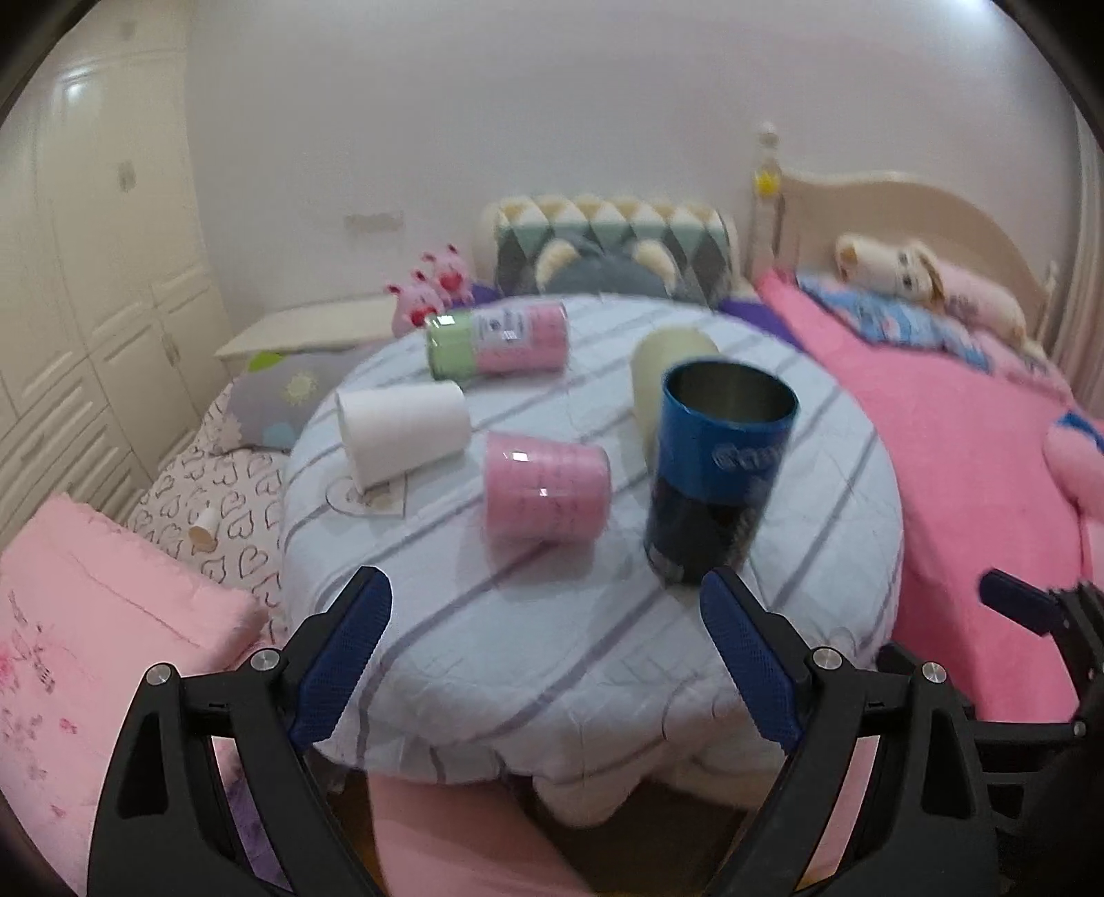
Q: If this photo were converted to a disparity image with closer points shown lighter, which would be lighter, the pink cup located at <546, 487> or the pink-and-green cup located at <497, 339>?
A: The pink cup
Q: With two side-by-side cameras at this spot, which would have the bigger pixel offset between views: the pink cup located at <546, 487> or the pink-and-green cup located at <497, 339>?
A: The pink cup
